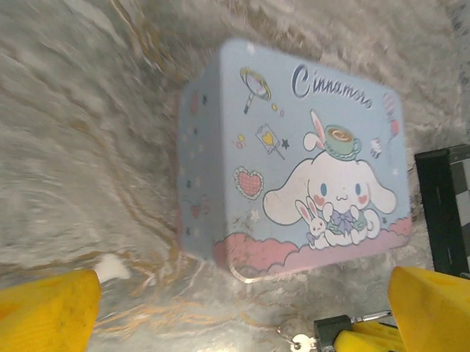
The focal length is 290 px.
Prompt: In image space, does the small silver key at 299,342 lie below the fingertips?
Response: Yes.

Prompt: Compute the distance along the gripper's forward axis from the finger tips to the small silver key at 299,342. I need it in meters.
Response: That'd be 0.096 meters.

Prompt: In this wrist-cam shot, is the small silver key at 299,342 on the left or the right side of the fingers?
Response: Confirmed: right.

